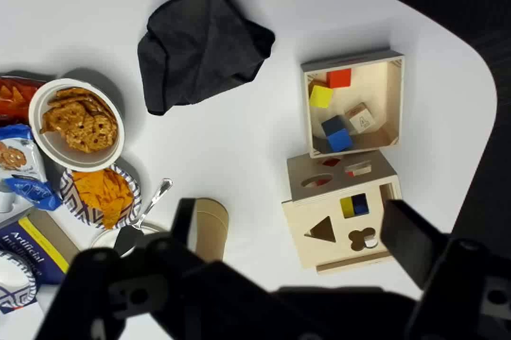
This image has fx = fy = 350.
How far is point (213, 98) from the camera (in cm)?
57.3
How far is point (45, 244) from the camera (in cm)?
67.9
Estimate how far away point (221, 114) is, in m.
0.583
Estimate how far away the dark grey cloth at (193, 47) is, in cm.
52.9
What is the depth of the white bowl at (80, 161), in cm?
55.7
